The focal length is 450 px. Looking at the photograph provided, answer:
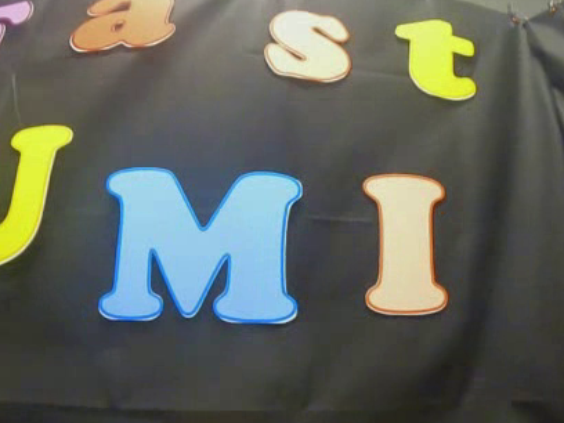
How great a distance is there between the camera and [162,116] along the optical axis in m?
0.806

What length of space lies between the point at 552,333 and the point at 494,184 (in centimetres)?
36.3

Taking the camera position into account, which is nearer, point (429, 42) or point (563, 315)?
point (563, 315)

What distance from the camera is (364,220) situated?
790 mm

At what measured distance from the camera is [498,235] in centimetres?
81.4

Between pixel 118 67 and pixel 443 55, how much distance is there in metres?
0.713

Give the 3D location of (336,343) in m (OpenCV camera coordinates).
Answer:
(0.094, 0.252, 0.717)

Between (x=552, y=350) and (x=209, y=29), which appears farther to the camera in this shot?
(x=209, y=29)

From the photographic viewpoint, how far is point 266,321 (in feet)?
2.348

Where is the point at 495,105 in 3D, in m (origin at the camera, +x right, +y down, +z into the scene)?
(0.480, -0.306, 0.925)

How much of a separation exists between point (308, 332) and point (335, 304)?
71mm

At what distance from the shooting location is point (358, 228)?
2.574 ft

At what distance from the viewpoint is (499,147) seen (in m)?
0.884

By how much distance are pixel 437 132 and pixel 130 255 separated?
0.654m

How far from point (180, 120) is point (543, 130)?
30.59 inches

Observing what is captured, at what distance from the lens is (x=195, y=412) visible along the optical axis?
0.655m

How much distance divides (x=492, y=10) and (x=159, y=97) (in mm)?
951

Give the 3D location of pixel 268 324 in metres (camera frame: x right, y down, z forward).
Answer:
(-0.022, 0.212, 0.715)

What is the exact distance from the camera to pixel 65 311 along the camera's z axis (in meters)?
0.684

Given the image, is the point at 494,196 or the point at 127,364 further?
the point at 494,196

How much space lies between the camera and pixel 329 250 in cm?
76.6
